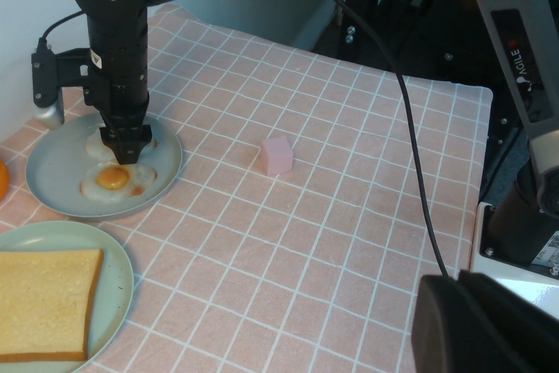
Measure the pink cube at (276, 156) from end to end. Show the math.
True size ≈ 5.2 cm
Edge pixels: (271, 137), (281, 173)
Size in the image = √((281 - 271)² + (173 - 137)²) = 37 px
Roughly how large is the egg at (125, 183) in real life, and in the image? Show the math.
True size ≈ 8.5 cm
Edge pixels: (84, 177), (148, 187)
Size in the image = √((148 - 84)² + (187 - 177)²) = 65 px
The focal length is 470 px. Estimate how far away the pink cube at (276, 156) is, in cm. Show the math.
Distance = focal length · true size / size in the image = 470 · 5.2 / 37 = 66.1 cm
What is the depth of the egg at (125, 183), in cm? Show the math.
Distance = focal length · true size / size in the image = 470 · 8.5 / 65 = 61.5 cm
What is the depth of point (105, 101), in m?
0.52
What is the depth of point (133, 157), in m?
0.60
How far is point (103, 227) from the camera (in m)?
0.56
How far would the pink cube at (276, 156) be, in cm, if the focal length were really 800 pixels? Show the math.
Distance = focal length · true size / size in the image = 800 · 5.2 / 37 = 112.4 cm
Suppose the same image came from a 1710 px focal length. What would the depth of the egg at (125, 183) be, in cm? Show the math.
Distance = focal length · true size / size in the image = 1710 · 8.5 / 65 = 223.6 cm
